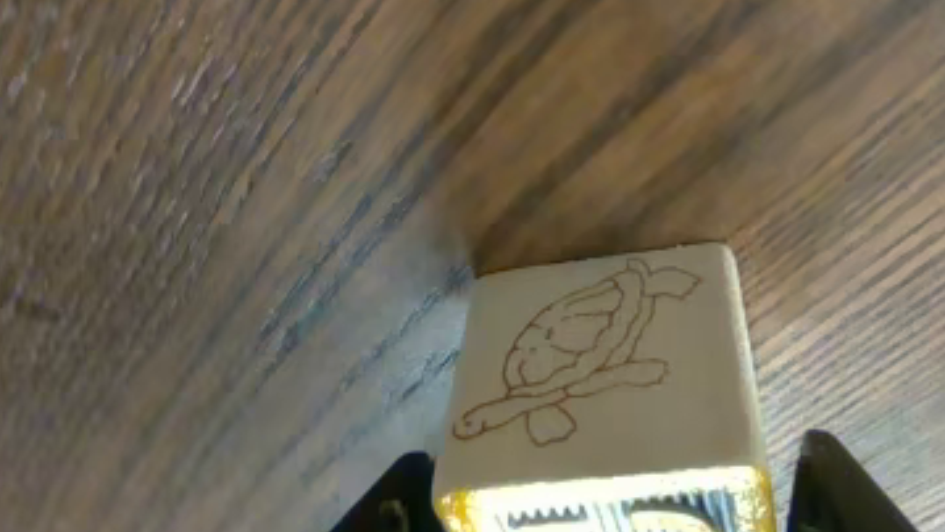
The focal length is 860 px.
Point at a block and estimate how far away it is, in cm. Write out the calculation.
Pixel: (601, 472)
Edge pixels: (434, 483), (758, 439)
Size in pixels = sqrt((758 - 434)^2 + (483 - 439)^2) = 327 px
Real size: about 3.0 cm
Distance from the camera = focal length * real size / size in pixels = 860 * 3.0 / 327 = 7.9 cm
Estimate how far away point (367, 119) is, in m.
0.089
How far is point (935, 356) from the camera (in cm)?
10.6
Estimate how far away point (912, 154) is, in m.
0.089
